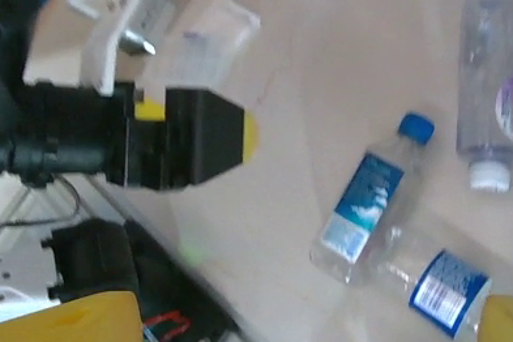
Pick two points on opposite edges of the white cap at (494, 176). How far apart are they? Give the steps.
Physical size ~ 3.1 cm
Edges: (470, 176), (509, 176)
Size in the image = 509 - 470 = 39 px
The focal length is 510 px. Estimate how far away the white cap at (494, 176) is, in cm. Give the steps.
Distance = focal length * physical size / size in the image = 510 * 3.1 / 39 = 40.5 cm
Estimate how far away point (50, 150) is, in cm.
29.2
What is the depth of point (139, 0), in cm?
32.8
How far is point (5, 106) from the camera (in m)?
0.26
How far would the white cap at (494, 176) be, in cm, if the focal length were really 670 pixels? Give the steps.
Distance = focal length * physical size / size in the image = 670 * 3.1 / 39 = 53.3 cm
